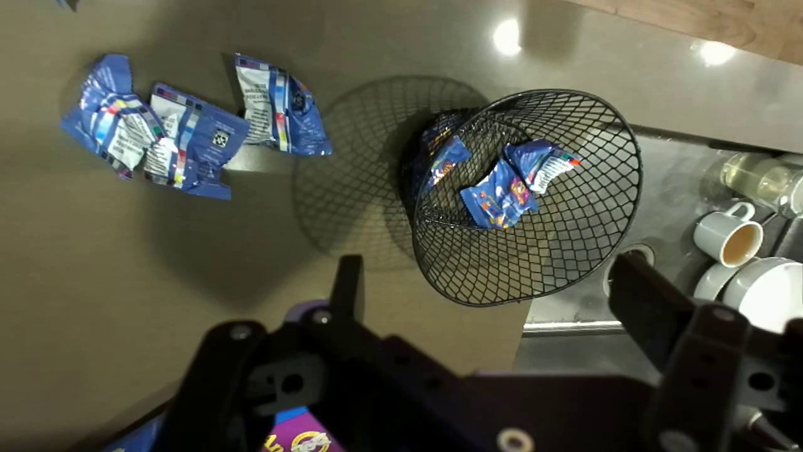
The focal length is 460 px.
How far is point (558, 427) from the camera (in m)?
0.082
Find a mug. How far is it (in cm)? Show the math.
Pixel: (731, 235)
Edge pixels: (718, 263), (735, 216)
Apparent size = sqrt((735 - 718)^2 + (263 - 216)^2) = 50 px
Physical size ≈ 8.5 cm
Distance from the camera = focal length * physical size / apparent size = 460 * 8.5 / 50 = 78.2 cm
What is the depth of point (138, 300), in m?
0.397
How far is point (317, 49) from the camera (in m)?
0.361
